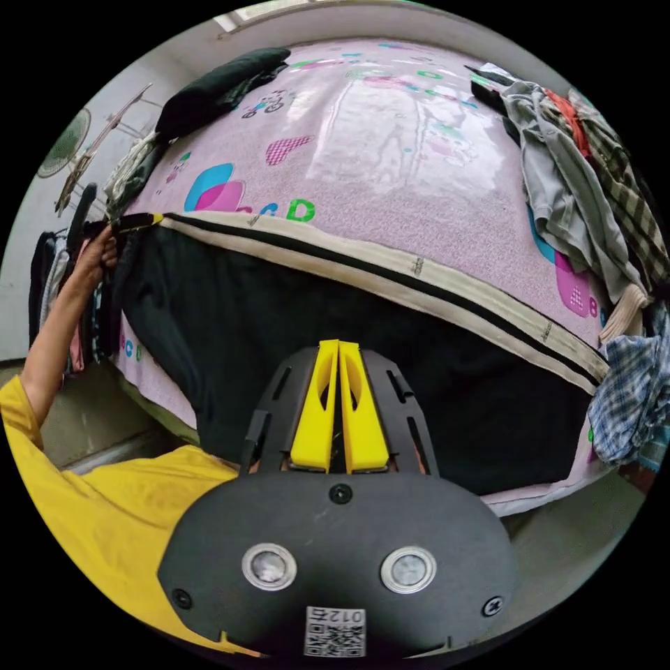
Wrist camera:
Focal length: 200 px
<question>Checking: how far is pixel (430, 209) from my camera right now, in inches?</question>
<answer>7.7 in, roughly.</answer>
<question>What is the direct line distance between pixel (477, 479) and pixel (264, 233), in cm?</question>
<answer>About 40.7 cm apart.</answer>
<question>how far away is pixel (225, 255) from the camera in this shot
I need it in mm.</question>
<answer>Pixel (225, 255) sits about 224 mm away.</answer>
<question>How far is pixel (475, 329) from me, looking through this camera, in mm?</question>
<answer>I'd estimate 175 mm.</answer>
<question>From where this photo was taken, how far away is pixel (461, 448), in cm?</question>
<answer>Around 18.7 cm.</answer>
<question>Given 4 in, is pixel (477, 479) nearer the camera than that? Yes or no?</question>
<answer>no</answer>
